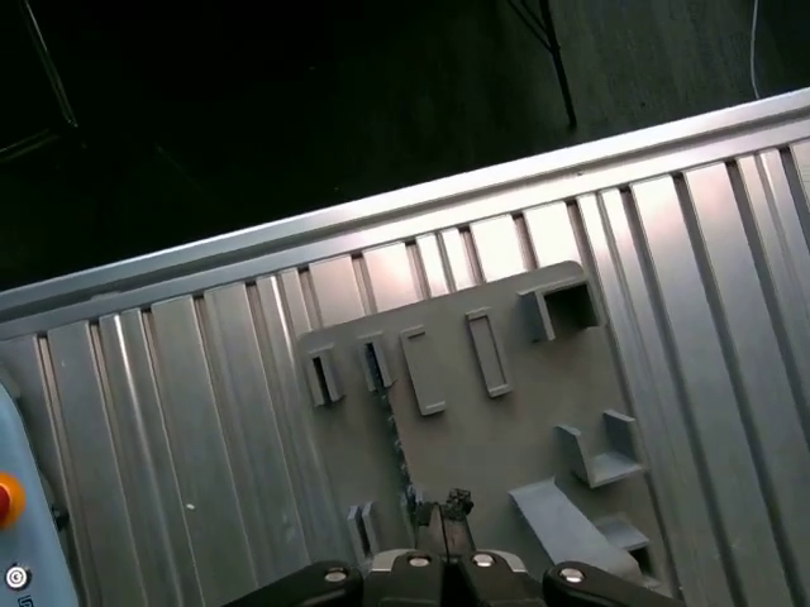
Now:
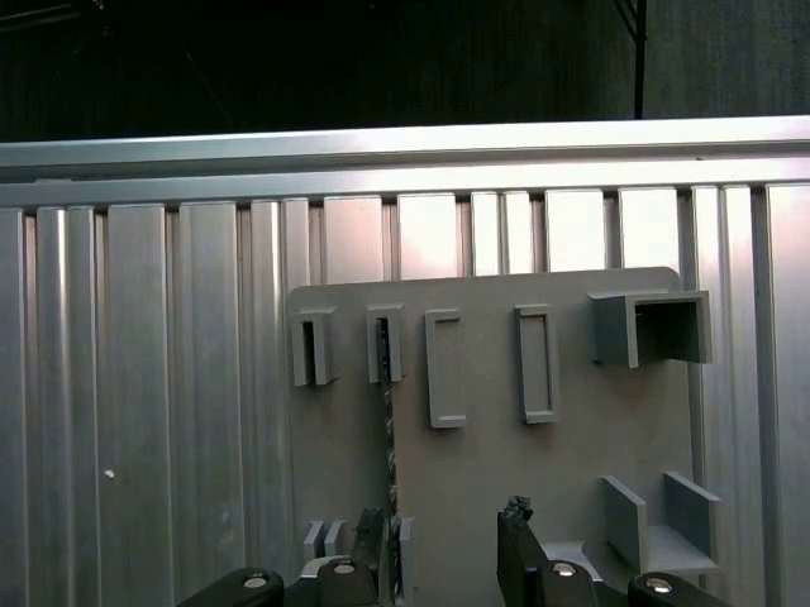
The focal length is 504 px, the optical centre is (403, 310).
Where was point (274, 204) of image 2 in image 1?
[272, 277]
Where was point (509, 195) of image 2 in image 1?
[443, 232]
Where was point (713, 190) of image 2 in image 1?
[592, 196]
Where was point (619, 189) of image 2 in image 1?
[523, 210]
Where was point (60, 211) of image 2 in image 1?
[116, 316]
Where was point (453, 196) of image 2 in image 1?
[403, 242]
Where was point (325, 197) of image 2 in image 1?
[309, 264]
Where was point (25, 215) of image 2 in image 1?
[91, 324]
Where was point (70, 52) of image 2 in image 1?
[54, 168]
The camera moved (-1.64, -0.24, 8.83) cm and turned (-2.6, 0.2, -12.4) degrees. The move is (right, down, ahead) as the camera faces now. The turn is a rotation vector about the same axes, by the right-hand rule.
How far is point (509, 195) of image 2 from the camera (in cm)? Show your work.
Match in image 1: (443, 232)
Lens distortion: small
With the camera's turn undone = (443, 232) rotated by (2.6, -0.2, 12.4) degrees = (460, 219)
Parallax in x = 460 - 509 = -49 px
Pixels from centre = 460 - 403 = 57 px
Depth = (focal length * move right - pixels from centre * move ahead) / parallax = (504 * (-1.64) - 57 * 8.83) / (-49) = (-826.56 - 503.31) / (-49) = -1329.87 / (-49) = 27.1 cm
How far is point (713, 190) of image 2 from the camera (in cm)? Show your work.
Match in image 1: (592, 196)
Lens distortion: small
With the camera's turn undone = (592, 196) rotated by (2.6, -0.2, 12.4) degrees = (614, 216)
Parallax in x = 614 - 713 = -99 px
Pixels from centre = 614 - 403 = 211 px
Depth = (focal length * move right - pixels from centre * move ahead) / parallax = (504 * (-1.64) - 211 * 8.83) / (-99) = (-826.56 - 1863.13) / (-99) = -2689.69 / (-99) = 27.2 cm
